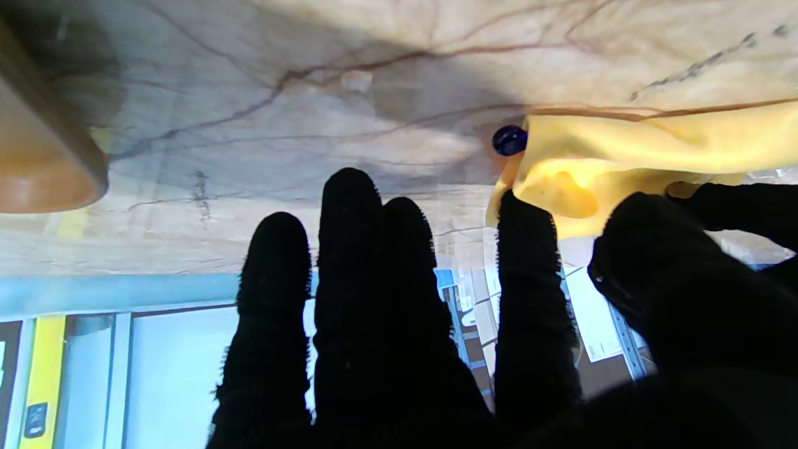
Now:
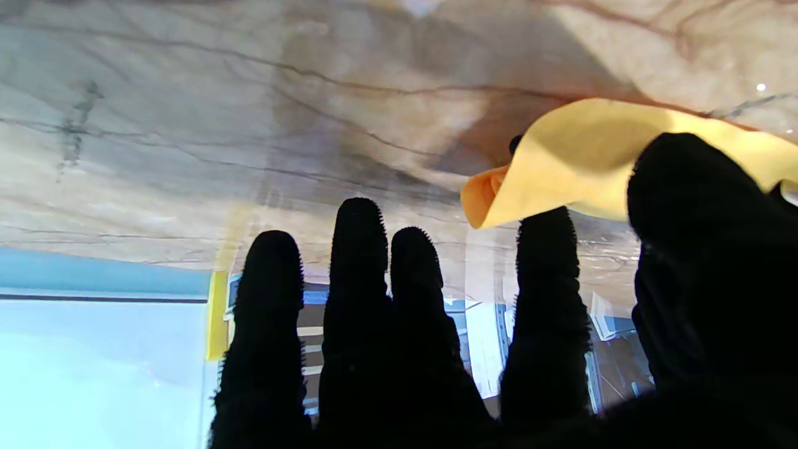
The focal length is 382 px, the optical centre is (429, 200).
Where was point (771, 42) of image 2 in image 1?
[670, 21]
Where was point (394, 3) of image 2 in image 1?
[342, 88]
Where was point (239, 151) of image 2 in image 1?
[301, 189]
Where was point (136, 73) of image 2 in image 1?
[219, 161]
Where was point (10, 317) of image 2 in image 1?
[204, 321]
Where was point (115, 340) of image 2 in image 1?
hidden
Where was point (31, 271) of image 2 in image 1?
[210, 288]
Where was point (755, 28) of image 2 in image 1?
[640, 18]
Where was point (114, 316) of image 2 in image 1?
hidden
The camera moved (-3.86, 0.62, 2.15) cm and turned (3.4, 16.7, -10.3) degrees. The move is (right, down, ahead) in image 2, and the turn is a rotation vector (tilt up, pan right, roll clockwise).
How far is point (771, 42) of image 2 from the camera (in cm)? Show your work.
Match in image 1: (670, 21)
Lens distortion: small
Corrected for the turn = (670, 21) rotated by (-3.4, -16.7, 10.3) degrees = (553, 99)
Parallax in x = 553 - 771 = -218 px
Pixels from centre = 553 - 429 = 124 px
Depth = (focal length × move right - pixels from centre × move ahead) / parallax = (382 × (-3.86) - 124 × 2.15) / (-218) = (-1474.52 - 266.6) / (-218) = -1741.12 / (-218) = 8.0 cm
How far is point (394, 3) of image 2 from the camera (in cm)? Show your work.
Match in image 1: (342, 88)
Lens distortion: small
Corrected for the turn = (342, 88) rotated by (-3.4, -16.7, 10.3) degrees = (239, 76)
Parallax in x = 239 - 394 = -155 px
Pixels from centre = 239 - 429 = -190 px
Depth = (focal length × move right - pixels from centre × move ahead) / parallax = (382 × (-3.86) - (-190) × 2.15) / (-155) = (-1474.52 - (-408.5)) / (-155) = -1066.02 / (-155) = 6.9 cm
